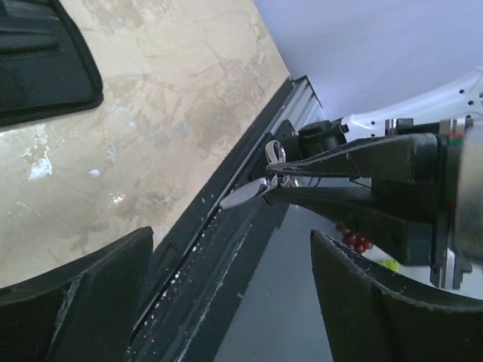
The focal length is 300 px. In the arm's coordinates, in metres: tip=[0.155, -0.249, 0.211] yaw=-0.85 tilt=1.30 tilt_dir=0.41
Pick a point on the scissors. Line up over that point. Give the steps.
Scissors: pixel (255, 188)
Going straight down, the gripper lands at: (78, 253)
Offset right in the image ≈ 0.049 m
Offset up in the image ≈ 0.039 m
Image right, in the arm's axes = (cos(yaw), sin(yaw)) = (cos(-0.85), sin(-0.85)) = (0.660, -0.751)
Image up, in the arm's axes = (-sin(yaw), cos(yaw)) = (0.751, 0.660)
Move = offset right × image right + offset up × image up = 0.049 × (0.660, -0.751) + 0.039 × (0.751, 0.660) = (0.062, -0.011) m
Goal = tip + move = (0.155, -0.249) + (0.062, -0.011) = (0.217, -0.260) m
Length of the move = √(0.062² + (-0.011)²) = 0.063 m
Already lined up (within 0.02 m)? 0.063 ≥ 0.02, so no
